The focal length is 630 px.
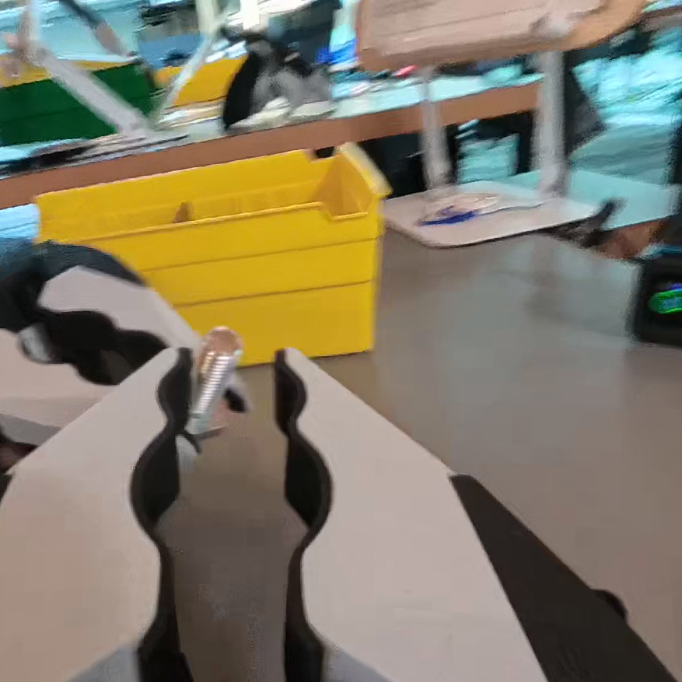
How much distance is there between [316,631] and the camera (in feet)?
0.226

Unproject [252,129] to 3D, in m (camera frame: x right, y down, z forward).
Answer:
(-0.118, -0.250, 0.775)

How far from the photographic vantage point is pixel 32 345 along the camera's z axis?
0.224 meters

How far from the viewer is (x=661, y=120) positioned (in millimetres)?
5070

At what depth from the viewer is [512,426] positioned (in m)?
0.332

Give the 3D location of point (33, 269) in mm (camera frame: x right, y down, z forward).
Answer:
(-119, -27, 226)

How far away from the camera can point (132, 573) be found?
73 millimetres

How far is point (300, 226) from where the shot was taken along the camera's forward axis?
1.222ft

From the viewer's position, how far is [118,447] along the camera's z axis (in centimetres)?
9.6

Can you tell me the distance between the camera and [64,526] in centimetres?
7.8

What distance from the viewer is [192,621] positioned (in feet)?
0.720
